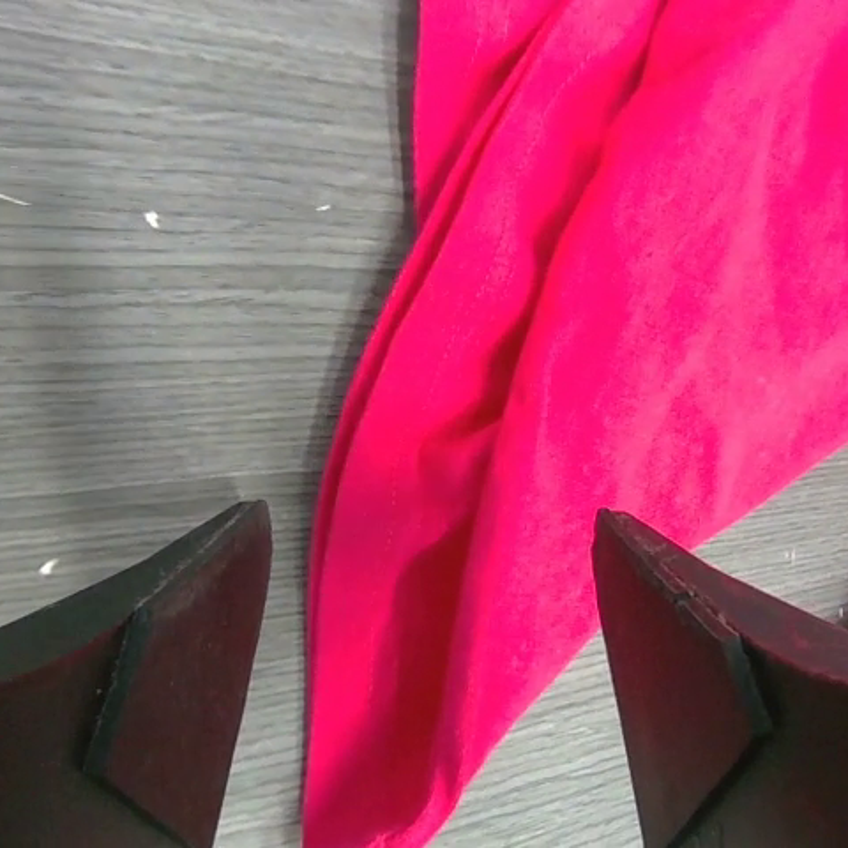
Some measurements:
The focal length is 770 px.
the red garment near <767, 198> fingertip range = 117 millimetres.
